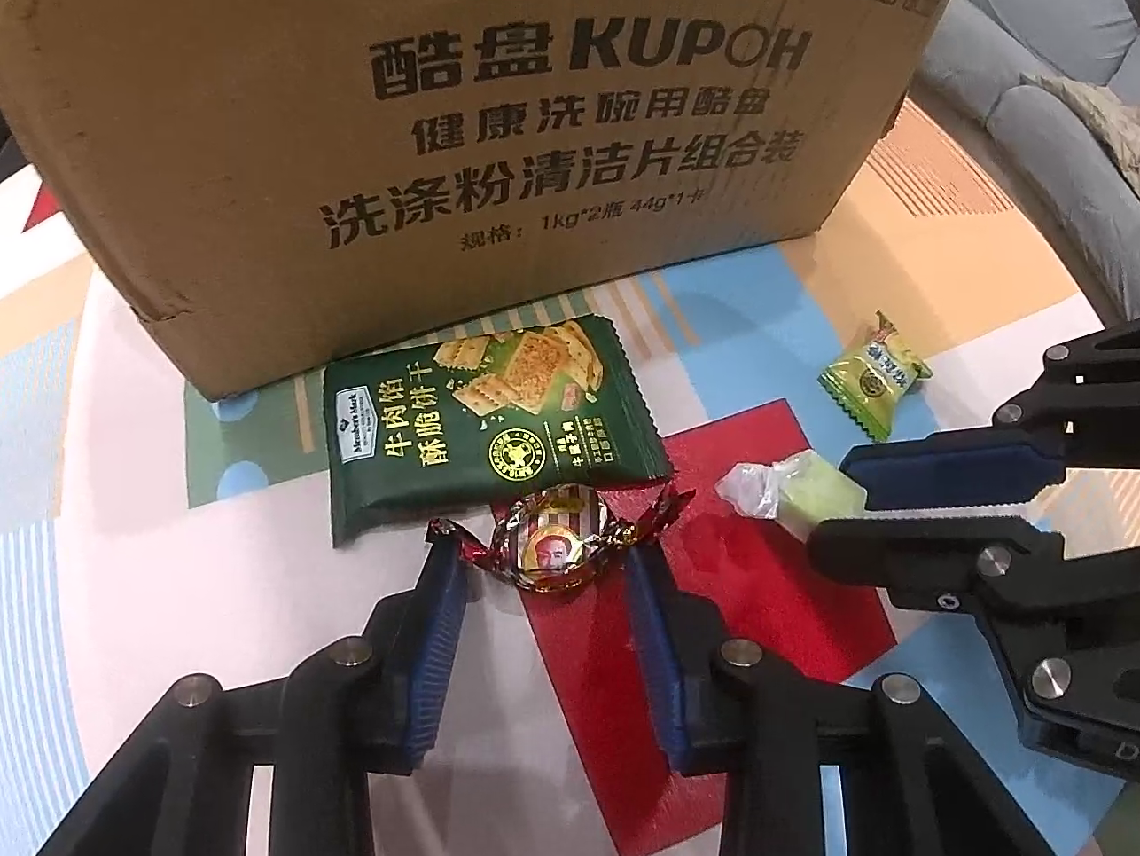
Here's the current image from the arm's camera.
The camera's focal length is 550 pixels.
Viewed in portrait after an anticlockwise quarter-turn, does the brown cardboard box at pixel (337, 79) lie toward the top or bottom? bottom
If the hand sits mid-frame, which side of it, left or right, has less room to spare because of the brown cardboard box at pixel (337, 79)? left
